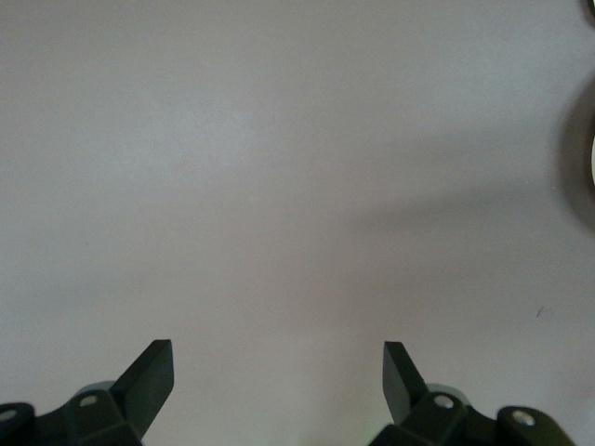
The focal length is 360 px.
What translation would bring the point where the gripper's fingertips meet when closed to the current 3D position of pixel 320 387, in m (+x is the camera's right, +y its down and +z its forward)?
(0.045, 0.222, 0.469)

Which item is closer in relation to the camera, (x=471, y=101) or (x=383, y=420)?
(x=471, y=101)

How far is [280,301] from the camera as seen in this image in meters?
0.60

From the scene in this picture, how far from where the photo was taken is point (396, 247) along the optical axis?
0.57 m

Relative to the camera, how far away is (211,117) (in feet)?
1.75

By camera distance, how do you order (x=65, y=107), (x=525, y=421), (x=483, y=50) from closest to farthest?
1. (x=525, y=421)
2. (x=483, y=50)
3. (x=65, y=107)

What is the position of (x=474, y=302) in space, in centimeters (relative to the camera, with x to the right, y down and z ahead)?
(28.3, 12.2, 58.2)

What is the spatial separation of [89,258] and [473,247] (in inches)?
24.64

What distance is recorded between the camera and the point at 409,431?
0.09 m

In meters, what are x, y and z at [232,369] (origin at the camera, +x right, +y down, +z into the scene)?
(-0.119, 0.252, 0.635)

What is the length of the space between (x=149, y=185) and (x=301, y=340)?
1.169 feet

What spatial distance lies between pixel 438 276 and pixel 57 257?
0.63 meters

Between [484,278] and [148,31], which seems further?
[484,278]

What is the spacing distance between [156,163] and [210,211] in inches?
4.32

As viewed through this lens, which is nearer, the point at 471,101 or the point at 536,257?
the point at 471,101

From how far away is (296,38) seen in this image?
505mm

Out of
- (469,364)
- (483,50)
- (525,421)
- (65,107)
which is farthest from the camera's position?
(469,364)

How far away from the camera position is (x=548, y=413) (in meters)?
0.62

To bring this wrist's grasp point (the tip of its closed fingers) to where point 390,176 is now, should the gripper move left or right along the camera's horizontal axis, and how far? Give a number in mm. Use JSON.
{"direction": "right", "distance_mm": 146}

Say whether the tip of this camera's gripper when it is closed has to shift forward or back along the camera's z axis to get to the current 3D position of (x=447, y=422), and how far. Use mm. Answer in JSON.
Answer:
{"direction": "back", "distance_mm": 68}

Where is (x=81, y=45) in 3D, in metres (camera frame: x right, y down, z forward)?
(-0.321, -0.265, 0.523)

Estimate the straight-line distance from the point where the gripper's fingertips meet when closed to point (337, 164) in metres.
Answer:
0.41

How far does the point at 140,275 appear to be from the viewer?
1.975 feet

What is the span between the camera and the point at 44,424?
0.340ft

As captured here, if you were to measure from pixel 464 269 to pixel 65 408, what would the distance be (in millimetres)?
570

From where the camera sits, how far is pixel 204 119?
53.6cm

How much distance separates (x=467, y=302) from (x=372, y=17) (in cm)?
45.5
